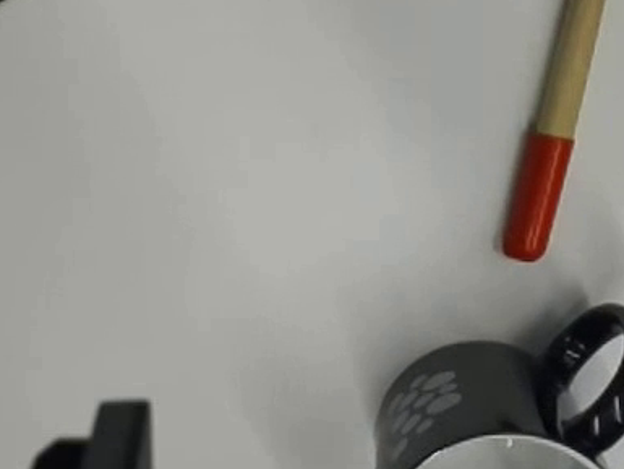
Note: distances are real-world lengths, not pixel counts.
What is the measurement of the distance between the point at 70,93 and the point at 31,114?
0.063 feet

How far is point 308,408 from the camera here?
51.2 centimetres

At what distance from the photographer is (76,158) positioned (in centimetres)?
49.6

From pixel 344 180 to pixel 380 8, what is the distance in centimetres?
6.9

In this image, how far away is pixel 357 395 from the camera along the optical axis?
0.509 m

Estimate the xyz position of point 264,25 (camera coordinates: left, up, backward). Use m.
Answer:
(0.019, 0.083, -0.479)

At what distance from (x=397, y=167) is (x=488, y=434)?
0.123 meters

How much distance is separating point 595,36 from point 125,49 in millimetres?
185

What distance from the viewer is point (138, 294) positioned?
506 mm

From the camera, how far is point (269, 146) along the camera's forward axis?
1.605 ft

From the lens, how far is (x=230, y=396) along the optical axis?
1.685 feet

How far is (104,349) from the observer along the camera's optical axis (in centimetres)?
51.3

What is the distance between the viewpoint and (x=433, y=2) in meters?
0.473

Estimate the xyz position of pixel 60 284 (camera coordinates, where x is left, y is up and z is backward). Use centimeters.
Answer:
(10.9, -2.2, -50.8)

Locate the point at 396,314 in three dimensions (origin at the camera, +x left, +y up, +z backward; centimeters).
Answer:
(-3.5, -3.4, -50.0)

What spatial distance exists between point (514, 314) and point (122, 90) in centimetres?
18.6

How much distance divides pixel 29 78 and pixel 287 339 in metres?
0.153

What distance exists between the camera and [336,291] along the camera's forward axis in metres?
0.500
